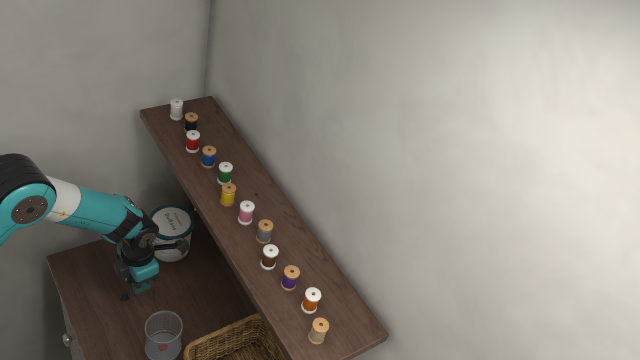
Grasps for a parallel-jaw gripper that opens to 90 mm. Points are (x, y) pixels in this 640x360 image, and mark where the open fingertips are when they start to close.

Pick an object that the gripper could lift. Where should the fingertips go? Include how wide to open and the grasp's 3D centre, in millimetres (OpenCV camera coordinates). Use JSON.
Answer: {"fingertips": [[256, 257], [281, 263]], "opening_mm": 47, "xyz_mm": [-94, 148, 1027]}

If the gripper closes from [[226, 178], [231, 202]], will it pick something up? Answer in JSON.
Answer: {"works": false, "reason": "blocked"}

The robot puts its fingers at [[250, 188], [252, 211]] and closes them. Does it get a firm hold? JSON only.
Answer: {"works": false, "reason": "misses"}

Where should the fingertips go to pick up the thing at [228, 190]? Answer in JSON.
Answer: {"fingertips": [[215, 197], [239, 200]]}

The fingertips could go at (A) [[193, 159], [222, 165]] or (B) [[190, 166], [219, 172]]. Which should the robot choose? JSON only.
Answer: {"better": "A", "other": "slips"}

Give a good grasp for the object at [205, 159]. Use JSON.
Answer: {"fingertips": [[197, 159], [219, 162]]}

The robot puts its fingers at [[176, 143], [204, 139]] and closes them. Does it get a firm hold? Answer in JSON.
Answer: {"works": true}

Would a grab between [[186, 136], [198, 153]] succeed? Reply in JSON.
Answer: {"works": true}

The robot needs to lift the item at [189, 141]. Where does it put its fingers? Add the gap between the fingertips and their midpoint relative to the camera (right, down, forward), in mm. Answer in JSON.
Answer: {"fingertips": [[181, 144], [203, 145]], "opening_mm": 47, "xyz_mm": [-274, -75, 1203]}

